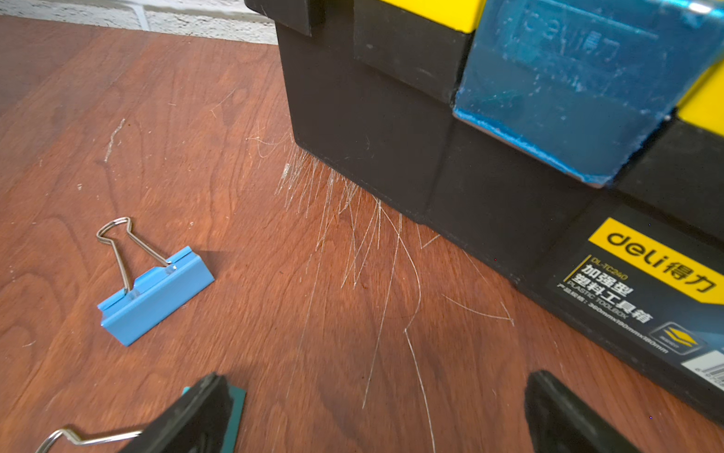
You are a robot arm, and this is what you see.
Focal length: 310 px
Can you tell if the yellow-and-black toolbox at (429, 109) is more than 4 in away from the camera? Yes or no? yes
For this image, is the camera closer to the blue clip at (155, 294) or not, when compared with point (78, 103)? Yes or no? yes
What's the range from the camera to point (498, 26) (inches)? about 4.0 in
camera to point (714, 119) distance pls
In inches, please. about 3.2 in
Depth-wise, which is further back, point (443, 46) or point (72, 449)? point (72, 449)
